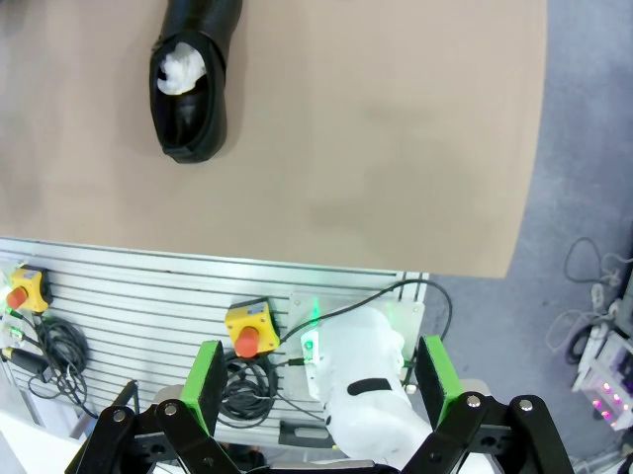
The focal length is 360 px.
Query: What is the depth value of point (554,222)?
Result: 136.6 cm
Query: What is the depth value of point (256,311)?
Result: 57.8 cm
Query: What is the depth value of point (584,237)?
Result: 139.4 cm
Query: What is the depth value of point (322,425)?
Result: 70.2 cm
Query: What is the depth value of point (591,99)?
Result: 117.6 cm
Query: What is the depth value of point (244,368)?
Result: 63.6 cm
